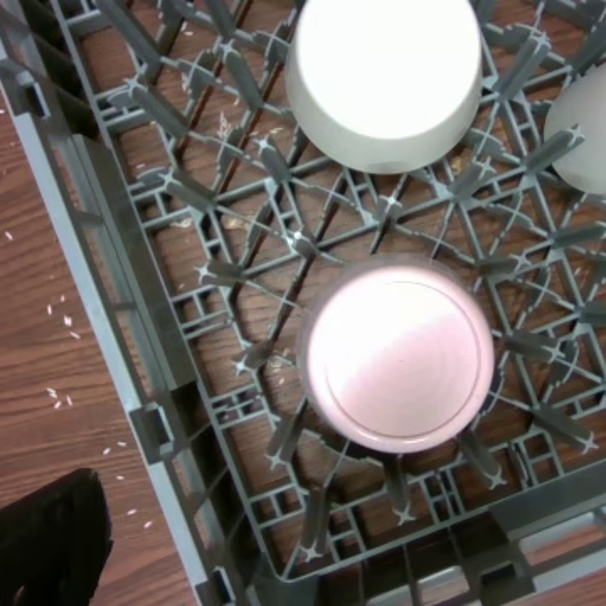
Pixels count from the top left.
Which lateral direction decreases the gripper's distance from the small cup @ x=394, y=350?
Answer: right
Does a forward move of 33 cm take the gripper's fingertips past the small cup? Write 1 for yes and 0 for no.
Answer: 1
